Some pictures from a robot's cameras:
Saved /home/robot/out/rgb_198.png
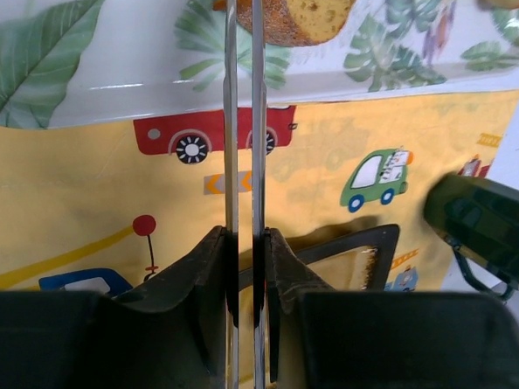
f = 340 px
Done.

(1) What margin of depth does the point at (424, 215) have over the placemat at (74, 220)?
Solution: Approximately 195 millimeters.
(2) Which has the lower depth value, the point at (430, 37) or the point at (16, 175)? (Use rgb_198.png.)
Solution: The point at (16, 175).
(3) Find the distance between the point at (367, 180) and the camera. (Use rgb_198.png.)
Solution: Approximately 300 millimeters.
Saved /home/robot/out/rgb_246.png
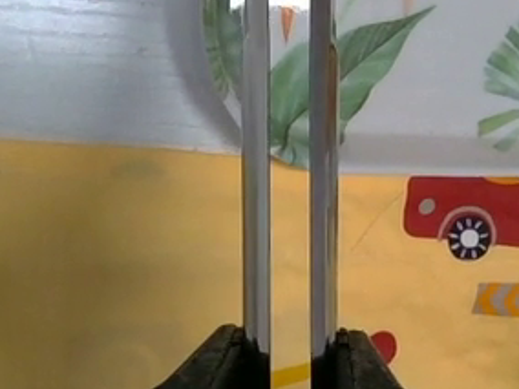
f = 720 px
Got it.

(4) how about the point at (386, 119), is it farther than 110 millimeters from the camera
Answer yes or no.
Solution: Yes.
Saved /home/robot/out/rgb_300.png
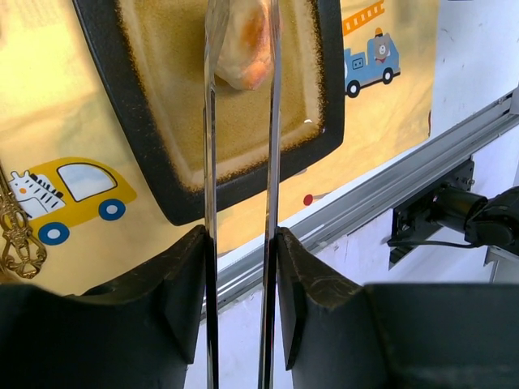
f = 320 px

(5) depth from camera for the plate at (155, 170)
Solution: Approximately 229 millimeters.
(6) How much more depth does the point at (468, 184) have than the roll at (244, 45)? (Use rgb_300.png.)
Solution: Approximately 345 millimeters.
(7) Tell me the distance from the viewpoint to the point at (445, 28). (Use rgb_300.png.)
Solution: Approximately 385 millimeters.
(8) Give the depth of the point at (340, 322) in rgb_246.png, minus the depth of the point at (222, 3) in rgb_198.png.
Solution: 90 millimeters.
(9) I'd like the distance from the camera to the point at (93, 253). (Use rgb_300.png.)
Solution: Approximately 249 millimeters.
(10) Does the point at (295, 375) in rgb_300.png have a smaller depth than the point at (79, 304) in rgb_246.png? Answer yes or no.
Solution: Yes.
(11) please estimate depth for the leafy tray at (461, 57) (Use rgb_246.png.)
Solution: Approximately 248 millimeters.
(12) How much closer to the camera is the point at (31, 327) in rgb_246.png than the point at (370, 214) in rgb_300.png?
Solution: 209 millimeters.
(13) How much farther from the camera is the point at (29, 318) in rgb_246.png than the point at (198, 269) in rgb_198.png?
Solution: 128 millimeters.
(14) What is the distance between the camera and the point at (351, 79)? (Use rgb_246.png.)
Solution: Approximately 237 millimeters.
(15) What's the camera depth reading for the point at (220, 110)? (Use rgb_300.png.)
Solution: Approximately 257 millimeters.
